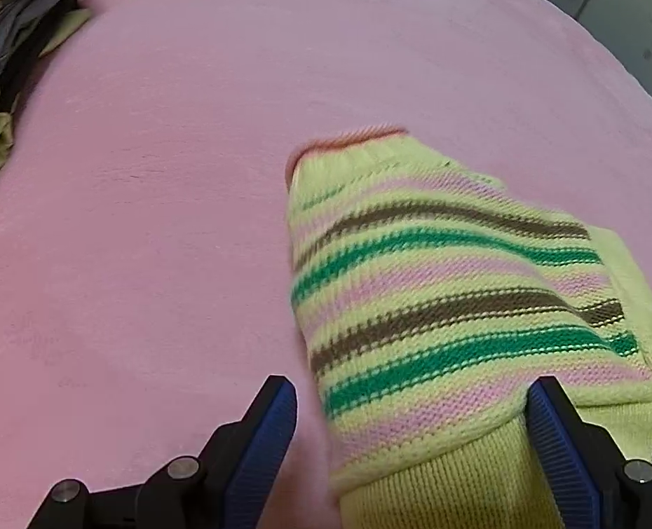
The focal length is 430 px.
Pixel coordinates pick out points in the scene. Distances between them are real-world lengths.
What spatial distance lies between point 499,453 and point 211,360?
0.351ft

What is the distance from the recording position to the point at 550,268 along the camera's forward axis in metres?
0.154

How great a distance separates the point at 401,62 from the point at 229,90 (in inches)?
5.86

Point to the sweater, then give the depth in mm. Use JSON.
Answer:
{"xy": [465, 318], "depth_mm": 125}

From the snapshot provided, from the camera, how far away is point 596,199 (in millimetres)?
263

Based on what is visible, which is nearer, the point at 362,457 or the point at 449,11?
the point at 362,457

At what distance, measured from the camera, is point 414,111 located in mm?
283

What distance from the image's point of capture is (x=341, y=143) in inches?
7.48

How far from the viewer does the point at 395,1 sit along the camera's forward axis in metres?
0.418

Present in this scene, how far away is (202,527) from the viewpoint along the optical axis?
0.217 feet

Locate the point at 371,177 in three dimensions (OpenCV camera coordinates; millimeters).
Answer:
(18, -34, 167)

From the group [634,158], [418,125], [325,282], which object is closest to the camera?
[325,282]

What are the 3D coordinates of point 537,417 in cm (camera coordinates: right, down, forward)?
(5.3, 4.0, 9.7)

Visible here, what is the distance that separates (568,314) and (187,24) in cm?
35.5

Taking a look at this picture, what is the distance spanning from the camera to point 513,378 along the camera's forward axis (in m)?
0.112

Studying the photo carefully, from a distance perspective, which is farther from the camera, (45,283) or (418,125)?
(418,125)

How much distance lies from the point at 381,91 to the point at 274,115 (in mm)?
85

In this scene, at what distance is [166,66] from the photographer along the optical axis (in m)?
0.275
